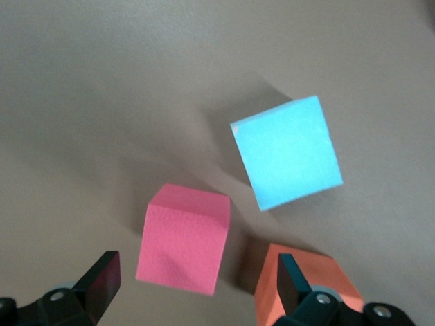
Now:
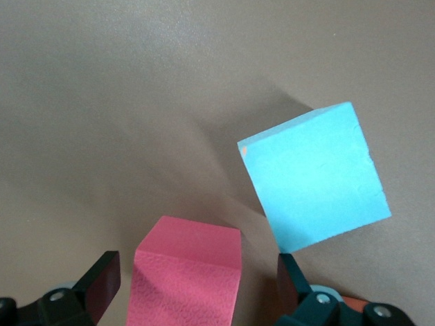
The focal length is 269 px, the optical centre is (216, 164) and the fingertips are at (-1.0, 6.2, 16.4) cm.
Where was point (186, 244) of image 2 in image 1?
[186, 202]
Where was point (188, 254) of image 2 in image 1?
[188, 207]
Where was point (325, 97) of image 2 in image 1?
[303, 89]
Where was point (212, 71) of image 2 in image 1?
[212, 64]
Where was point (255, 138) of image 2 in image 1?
[245, 121]
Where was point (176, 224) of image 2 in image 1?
[177, 190]
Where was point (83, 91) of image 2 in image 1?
[101, 76]
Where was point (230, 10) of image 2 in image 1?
[228, 13]
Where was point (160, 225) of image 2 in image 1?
[164, 189]
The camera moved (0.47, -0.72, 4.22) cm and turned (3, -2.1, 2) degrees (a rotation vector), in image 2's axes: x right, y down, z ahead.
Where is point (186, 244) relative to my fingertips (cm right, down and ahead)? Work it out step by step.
Same point in image 1: (186, 202)
Lens distortion: small
Corrected for the turn = (186, 202) rotated by (-3, 2.1, -2) degrees = (197, 217)
Parallax in y = 217 - 244 = -27 px
Pixels from centre = 217 - 164 = 53 px
Depth = (focal length * move down - pixels from centre * move ahead) / parallax = (269 * (-0.72) - 53 * 4.22) / (-27) = (-193.68 - 223.66) / (-27) = -417.34 / (-27) = 15.5 cm
Right of the camera = (x - centre x) * depth / focal length = (186 - 216) * 15.5 / 269 = -1.7 cm
Down from the camera = (y - centre y) * depth / focal length = (244 - 164) * 15.5 / 269 = 4.6 cm
Offset = (right, down, depth) - fingertips = (-1.7, 4.6, 15.5) - (-1.0, 6.2, 16.4) = (-0.7, -1.6, -0.9) cm
Is that point where the fingertips would close? maybe
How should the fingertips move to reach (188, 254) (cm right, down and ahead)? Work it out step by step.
Same point in image 1: (188, 207)
Lens distortion: small
Corrected for the turn = (188, 207) rotated by (-3, 2.1, -2) degrees = (199, 222)
Parallax in y = 222 - 254 = -32 px
Pixels from centre = 222 - 164 = 58 px
Depth = (focal length * move down - pixels from centre * move ahead) / parallax = (269 * (-0.72) - 58 * 4.22) / (-32) = (-193.68 - 244.76) / (-32) = -438.44 / (-32) = 13.7 cm
Right of the camera = (x - centre x) * depth / focal length = (188 - 216) * 13.7 / 269 = -1.4 cm
Down from the camera = (y - centre y) * depth / focal length = (254 - 164) * 13.7 / 269 = 4.6 cm
Offset = (right, down, depth) - fingertips = (-1.4, 4.6, 13.7) - (-1.0, 6.2, 16.4) = (-0.4, -1.6, -2.7) cm
Is that point where the fingertips would close? no
